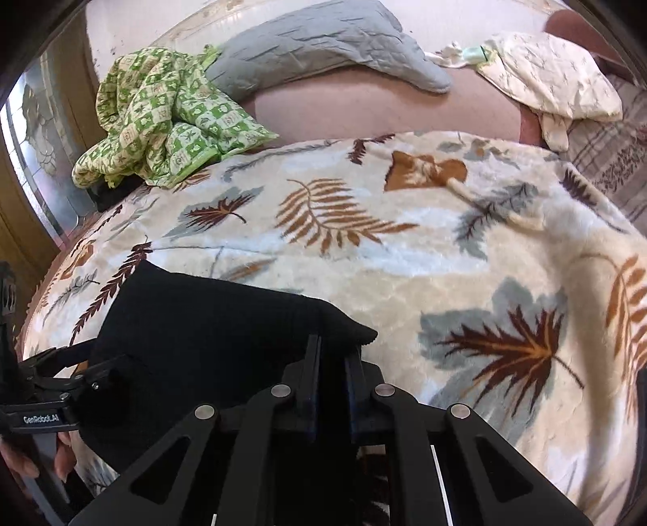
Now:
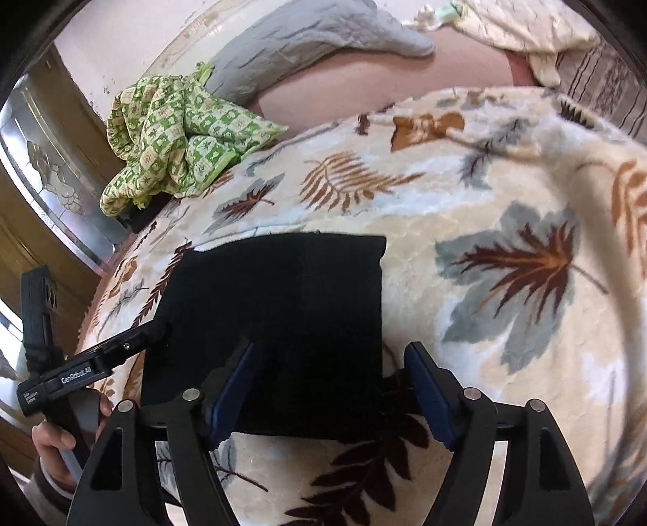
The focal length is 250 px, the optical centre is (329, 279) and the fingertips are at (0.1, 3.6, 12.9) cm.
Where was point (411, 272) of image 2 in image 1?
[391, 347]
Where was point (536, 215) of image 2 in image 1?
[529, 297]
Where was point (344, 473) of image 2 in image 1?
out of view
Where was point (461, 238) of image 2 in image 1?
[448, 314]
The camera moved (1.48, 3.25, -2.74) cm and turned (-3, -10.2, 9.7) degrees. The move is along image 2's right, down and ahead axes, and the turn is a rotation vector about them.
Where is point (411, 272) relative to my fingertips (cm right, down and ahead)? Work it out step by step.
Match in image 1: (391, 347)
Lens distortion: small
Corrected for the turn = (391, 347) rotated by (3, 10.2, -9.7) degrees = (450, 321)
Shift in y = 321 - 272 = 49 px
Pixels from centre = 321 - 279 = 42 px
Depth = (focal length * move down - pixels from centre * move ahead) / shift = (250 * 3.25 - 42 * (-2.74)) / 49 = (812.5 - (-115.08)) / 49 = 927.58 / 49 = 18.9 cm
Right of the camera: about 6.5 cm
Down from the camera: about -0.5 cm
From the fingertips = (right, down, depth) - fingertips = (6.5, -0.5, 18.9) - (0.1, 3.6, 12.9) = (6.4, -4.1, 6.0) cm
If I closed now, would that point be between the fingertips? no
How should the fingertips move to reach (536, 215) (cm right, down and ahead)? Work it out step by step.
Match in image 1: (529, 297)
Lens distortion: significant, but it mostly cancels in the depth
Corrected for the turn = (529, 297) rotated by (3, 10.2, -9.7) degrees = (614, 241)
Shift in x = 614 - 536 = 78 px
Pixels from centre = 614 - 329 = 285 px
Depth = (focal length * move right - pixels from centre * move ahead) / shift = (250 * 1.48 - 285 * (-2.74)) / 78 = (370 - (-780.9)) / 78 = 1150.9 / 78 = 14.8 cm
Right of the camera: about 17.0 cm
Down from the camera: about -5.2 cm
From the fingertips = (right, down, depth) - fingertips = (17.0, -5.2, 14.8) - (0.1, 3.6, 12.9) = (16.9, -8.8, 1.9) cm
If I closed now, would that point be between the fingertips? no
